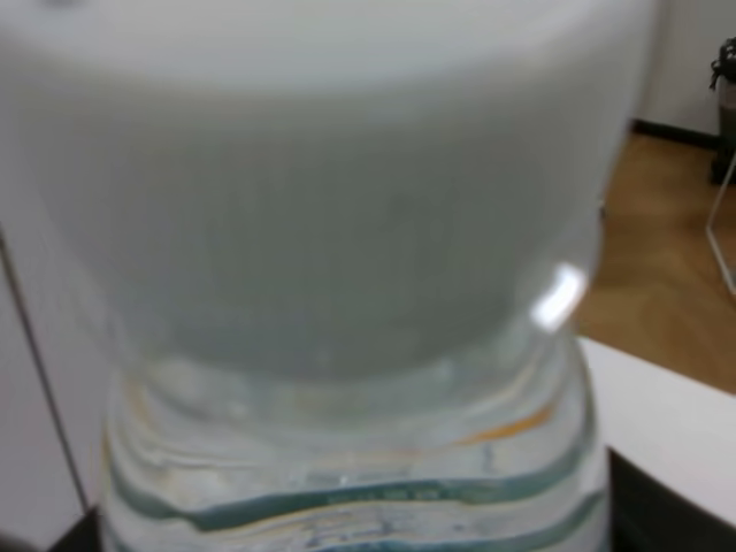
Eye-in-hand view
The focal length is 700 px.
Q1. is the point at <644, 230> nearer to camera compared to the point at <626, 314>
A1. nope

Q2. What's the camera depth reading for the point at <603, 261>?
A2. 6.5 feet

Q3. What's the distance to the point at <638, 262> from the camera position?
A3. 6.4 feet

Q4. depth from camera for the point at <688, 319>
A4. 5.7 feet

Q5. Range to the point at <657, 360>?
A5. 5.3 feet

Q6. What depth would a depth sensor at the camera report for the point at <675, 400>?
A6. 1.8 feet

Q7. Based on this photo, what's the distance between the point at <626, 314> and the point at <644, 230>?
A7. 1.5 feet

